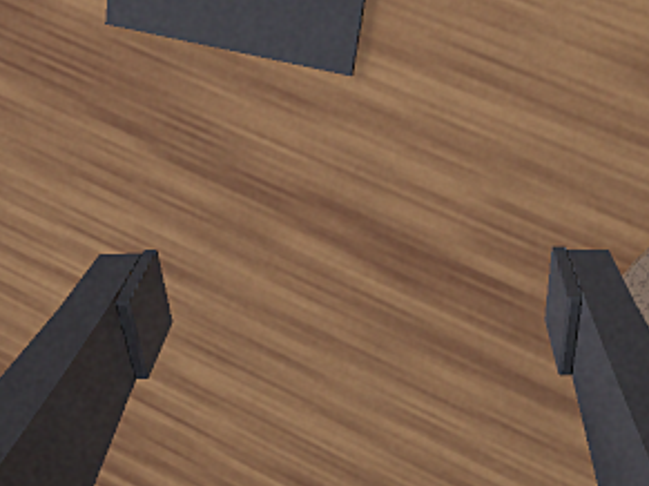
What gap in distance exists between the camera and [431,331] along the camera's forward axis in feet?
0.75

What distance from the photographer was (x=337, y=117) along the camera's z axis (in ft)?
0.71

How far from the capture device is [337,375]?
0.801 feet

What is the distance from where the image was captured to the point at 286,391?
25.3cm

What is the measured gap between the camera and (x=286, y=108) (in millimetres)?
223

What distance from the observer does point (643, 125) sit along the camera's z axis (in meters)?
0.19

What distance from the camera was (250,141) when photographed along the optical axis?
23.1 centimetres
